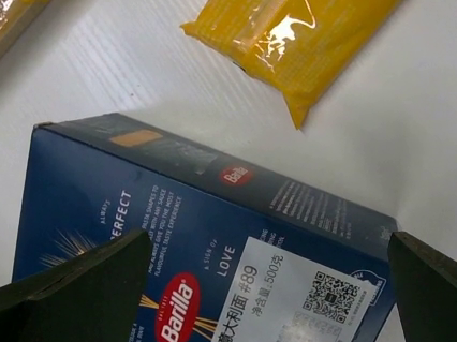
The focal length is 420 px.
Q1. you're the gripper. is the box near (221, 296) less than 6 centimeters from your fingertips?
(A) Yes
(B) No
A1. (B) No

